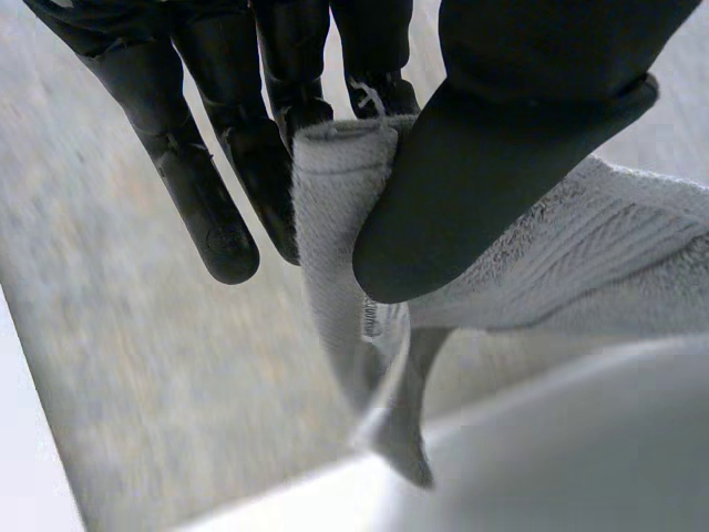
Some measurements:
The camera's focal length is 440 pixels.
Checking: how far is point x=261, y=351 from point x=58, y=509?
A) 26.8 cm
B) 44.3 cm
A
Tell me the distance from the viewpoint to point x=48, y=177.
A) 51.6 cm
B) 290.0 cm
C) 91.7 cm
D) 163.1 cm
A
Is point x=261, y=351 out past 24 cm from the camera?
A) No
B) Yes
B
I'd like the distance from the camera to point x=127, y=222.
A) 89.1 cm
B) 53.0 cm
B
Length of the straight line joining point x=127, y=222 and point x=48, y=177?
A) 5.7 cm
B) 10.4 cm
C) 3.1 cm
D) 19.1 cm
B
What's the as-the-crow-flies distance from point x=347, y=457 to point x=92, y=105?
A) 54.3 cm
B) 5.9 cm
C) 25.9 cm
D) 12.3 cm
A
